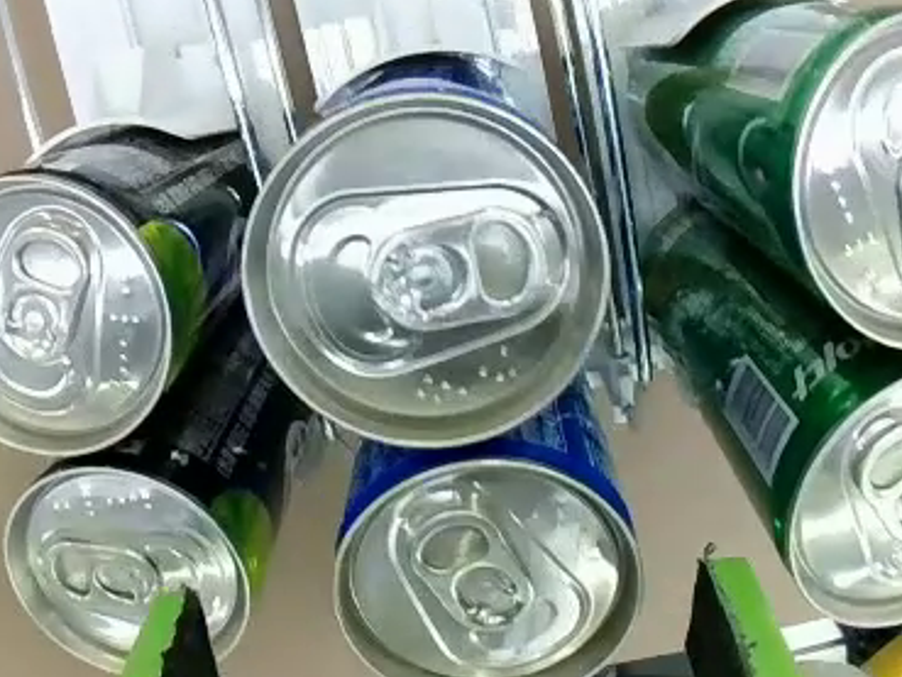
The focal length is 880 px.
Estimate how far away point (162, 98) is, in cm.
24.4
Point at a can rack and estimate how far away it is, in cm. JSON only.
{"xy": [272, 111], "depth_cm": 24.5}
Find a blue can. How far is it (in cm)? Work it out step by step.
Location: (490, 587)
Edge pixels: (335, 604), (629, 522)
Size in pixels = √((629 − 335)² + (604 − 522)²) = 305 px
Actual size ≈ 5.1 cm
Distance from the camera = focal length × actual size / size in pixels = 880 × 5.1 / 305 = 14.7 cm
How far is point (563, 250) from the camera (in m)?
0.120
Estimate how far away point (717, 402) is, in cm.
18.2
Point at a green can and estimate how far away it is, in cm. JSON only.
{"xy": [881, 145], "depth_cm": 11.2}
